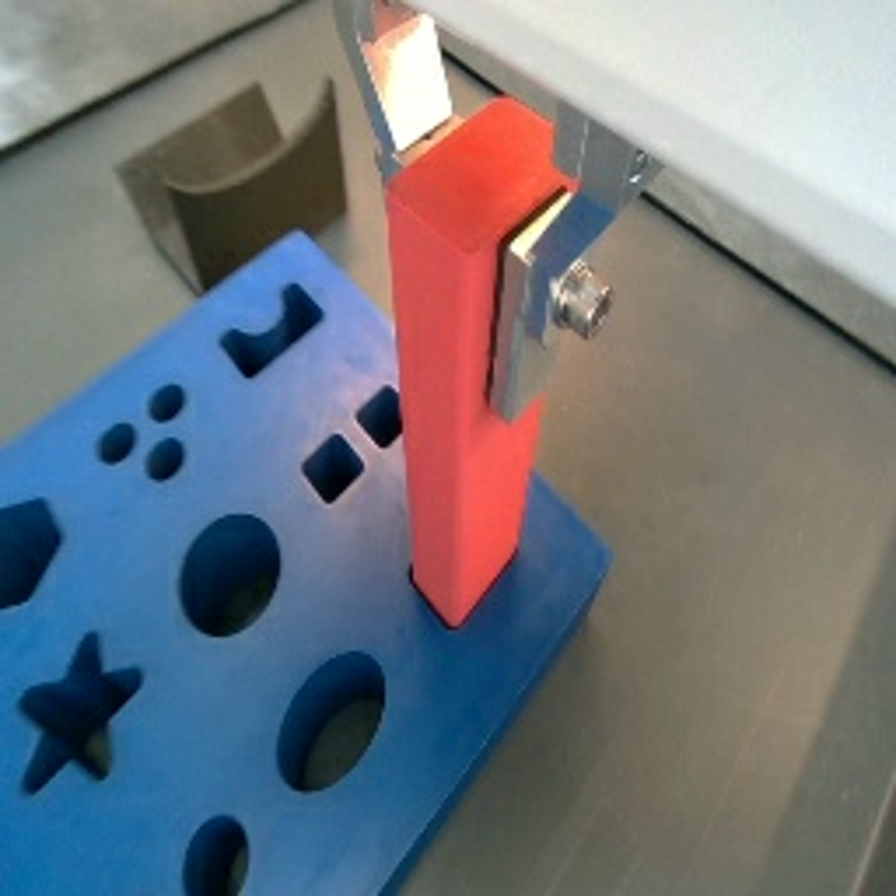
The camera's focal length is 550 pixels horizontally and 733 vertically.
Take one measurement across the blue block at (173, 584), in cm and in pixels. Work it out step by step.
Physical size: about 22.9 cm
Opposite edges: (29, 435), (421, 841)
Apparent size = sqrt((421 - 29)^2 + (841 - 435)^2) = 564 px
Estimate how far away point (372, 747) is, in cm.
20.2
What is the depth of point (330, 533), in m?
0.239
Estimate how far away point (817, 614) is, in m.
0.277
